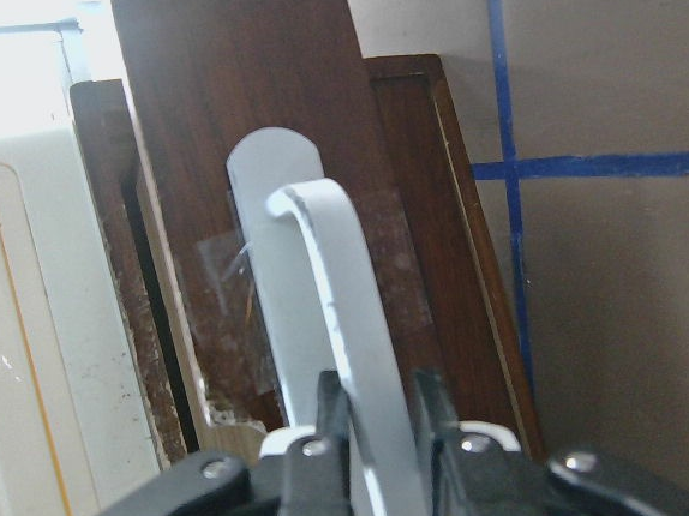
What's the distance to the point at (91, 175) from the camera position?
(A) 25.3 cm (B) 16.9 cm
(A) 25.3 cm
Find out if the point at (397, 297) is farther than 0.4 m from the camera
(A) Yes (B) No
(B) No
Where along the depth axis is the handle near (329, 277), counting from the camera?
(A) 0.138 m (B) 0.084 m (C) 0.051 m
(A) 0.138 m
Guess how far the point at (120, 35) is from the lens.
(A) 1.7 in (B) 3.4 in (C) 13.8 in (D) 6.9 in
(D) 6.9 in
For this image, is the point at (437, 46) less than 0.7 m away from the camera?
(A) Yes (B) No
(A) Yes
